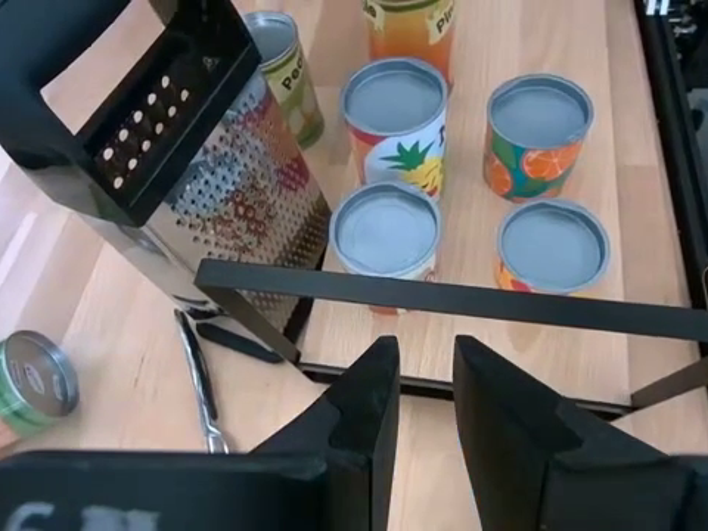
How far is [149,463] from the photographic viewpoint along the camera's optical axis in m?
0.036

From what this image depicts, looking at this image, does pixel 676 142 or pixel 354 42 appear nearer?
pixel 676 142

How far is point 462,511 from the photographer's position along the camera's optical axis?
0.288 metres

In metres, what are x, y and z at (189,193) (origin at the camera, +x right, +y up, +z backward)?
(-0.077, 0.034, -0.229)

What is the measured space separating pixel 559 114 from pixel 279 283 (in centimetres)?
22.7

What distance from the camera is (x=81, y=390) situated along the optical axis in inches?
14.46

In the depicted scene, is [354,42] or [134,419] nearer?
[134,419]

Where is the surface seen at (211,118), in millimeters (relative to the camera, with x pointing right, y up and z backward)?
(-66, 68, -226)

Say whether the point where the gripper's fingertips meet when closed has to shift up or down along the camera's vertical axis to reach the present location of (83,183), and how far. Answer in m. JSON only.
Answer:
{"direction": "up", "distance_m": 0.052}

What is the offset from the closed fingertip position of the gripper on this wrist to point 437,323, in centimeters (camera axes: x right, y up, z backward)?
(3.7, -1.6, -19.2)

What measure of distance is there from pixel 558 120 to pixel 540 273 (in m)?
0.102

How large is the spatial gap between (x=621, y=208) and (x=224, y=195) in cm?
30.5

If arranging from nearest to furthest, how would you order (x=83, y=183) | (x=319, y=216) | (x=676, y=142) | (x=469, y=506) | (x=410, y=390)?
1. (x=83, y=183)
2. (x=469, y=506)
3. (x=410, y=390)
4. (x=319, y=216)
5. (x=676, y=142)

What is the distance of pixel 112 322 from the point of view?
391 millimetres

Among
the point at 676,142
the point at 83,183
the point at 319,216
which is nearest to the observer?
the point at 83,183

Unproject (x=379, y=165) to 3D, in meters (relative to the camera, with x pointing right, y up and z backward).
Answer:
(0.016, 0.060, -0.289)

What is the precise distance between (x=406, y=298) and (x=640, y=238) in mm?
282

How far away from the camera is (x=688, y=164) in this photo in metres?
0.378

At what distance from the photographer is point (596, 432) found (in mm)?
61

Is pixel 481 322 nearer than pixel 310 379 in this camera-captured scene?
Yes

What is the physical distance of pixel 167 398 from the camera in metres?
0.353

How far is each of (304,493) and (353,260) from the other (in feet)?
0.763

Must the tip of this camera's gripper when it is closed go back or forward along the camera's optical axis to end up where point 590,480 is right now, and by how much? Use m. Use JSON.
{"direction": "back", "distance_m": 0.062}

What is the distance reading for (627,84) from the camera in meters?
0.427

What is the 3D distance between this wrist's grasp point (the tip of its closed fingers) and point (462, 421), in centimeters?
1.9

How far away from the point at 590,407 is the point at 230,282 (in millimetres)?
214

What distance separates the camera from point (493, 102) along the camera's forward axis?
30.0cm
